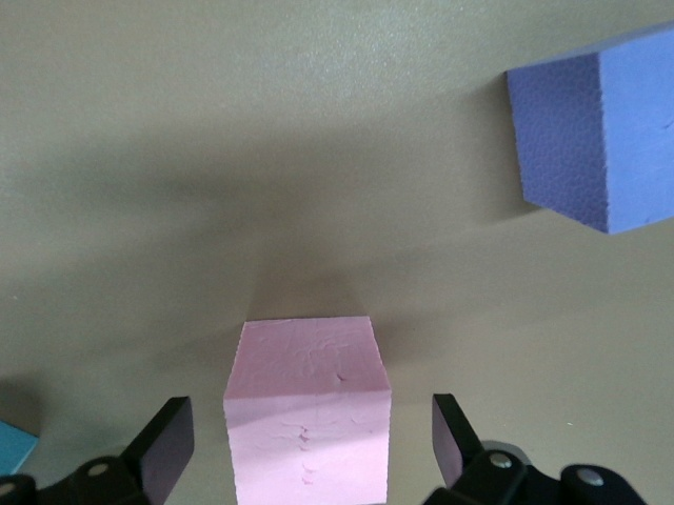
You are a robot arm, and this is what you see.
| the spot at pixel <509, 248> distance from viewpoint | 8 in. |
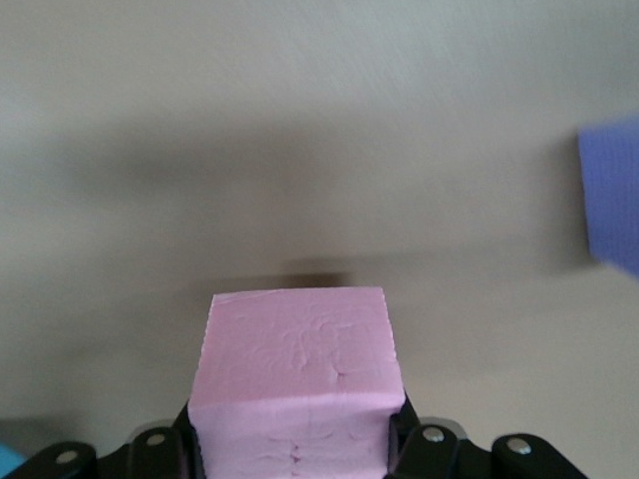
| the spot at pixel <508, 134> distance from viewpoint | 7 in. |
